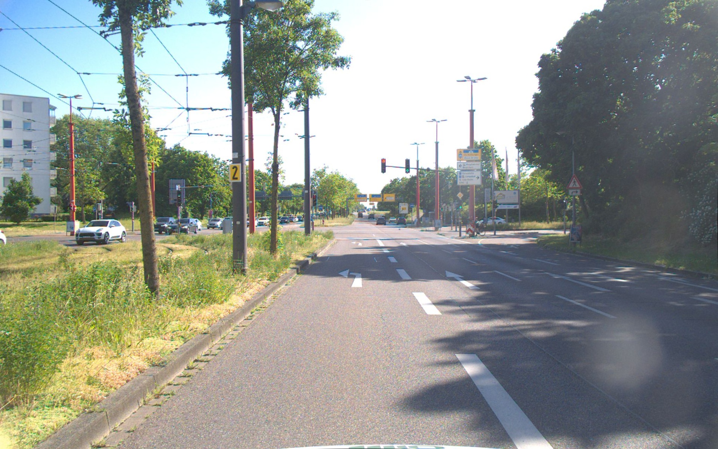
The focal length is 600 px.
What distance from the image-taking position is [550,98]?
102 feet

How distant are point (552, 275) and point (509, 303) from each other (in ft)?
21.4

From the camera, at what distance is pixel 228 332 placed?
7899 mm

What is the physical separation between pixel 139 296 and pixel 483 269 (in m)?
13.1

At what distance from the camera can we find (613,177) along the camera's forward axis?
106ft

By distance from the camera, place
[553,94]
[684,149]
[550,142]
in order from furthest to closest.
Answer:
[550,142]
[553,94]
[684,149]

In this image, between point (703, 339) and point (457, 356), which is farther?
point (703, 339)

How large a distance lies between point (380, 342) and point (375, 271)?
10674mm

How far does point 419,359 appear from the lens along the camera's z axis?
6.81 m

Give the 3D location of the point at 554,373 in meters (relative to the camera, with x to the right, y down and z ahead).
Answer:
(1.96, 1.50, 6.23)

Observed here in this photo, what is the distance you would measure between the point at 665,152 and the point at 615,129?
280 centimetres

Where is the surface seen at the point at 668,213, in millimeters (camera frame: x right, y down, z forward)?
(13669, -300, 27236)

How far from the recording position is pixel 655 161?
30.4m

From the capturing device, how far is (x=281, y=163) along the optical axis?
19540 mm

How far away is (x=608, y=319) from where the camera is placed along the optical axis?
967cm

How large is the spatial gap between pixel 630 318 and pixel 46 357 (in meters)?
8.68

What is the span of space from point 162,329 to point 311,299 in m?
4.54

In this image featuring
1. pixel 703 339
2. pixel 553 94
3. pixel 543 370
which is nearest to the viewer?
pixel 543 370

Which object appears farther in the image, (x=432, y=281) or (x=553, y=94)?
(x=553, y=94)

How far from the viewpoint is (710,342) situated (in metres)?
8.03

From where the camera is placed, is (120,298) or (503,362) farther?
(120,298)

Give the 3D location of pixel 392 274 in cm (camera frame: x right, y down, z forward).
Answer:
(78, 146, 1708)

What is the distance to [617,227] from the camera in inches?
1305
